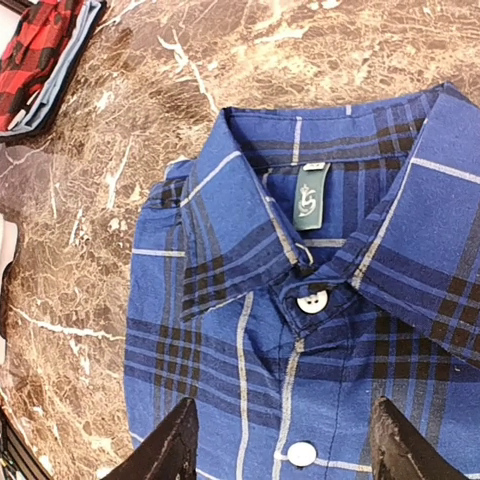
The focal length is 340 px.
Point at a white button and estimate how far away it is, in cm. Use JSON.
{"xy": [312, 299], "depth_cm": 14.1}
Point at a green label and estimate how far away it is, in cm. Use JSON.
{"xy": [309, 196], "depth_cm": 16.0}
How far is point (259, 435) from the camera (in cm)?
14.5
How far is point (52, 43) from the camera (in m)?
0.341
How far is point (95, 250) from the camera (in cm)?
28.4
